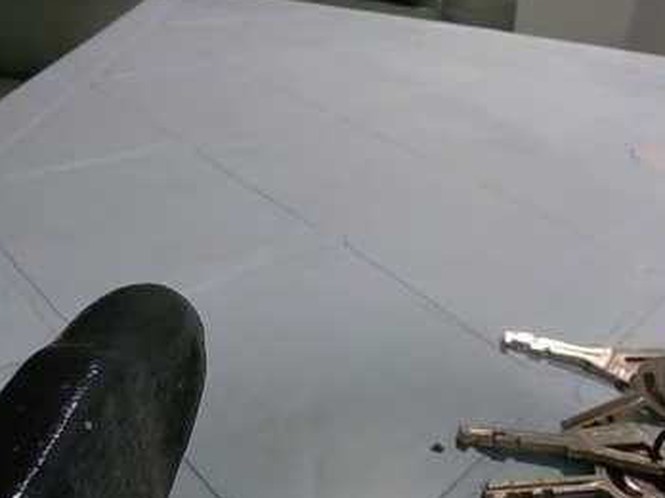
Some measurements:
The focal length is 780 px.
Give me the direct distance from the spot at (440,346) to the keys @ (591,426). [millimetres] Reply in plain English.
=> Taking depth into account, the spot at (440,346) and the keys @ (591,426) are 55 millimetres apart.
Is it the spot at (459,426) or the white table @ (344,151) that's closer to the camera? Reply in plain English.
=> Between the white table @ (344,151) and the spot at (459,426), the nearer to the camera turns out to be the spot at (459,426).
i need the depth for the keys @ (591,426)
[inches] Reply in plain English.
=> The keys @ (591,426) lies at roughly 8.4 inches from the camera.
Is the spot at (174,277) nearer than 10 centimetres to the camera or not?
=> No
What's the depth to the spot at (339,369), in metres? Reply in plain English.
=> From the lens, the spot at (339,369) is about 0.231 metres away.
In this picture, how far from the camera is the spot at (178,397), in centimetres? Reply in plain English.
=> Measured from the camera, the spot at (178,397) is 9.1 centimetres away.
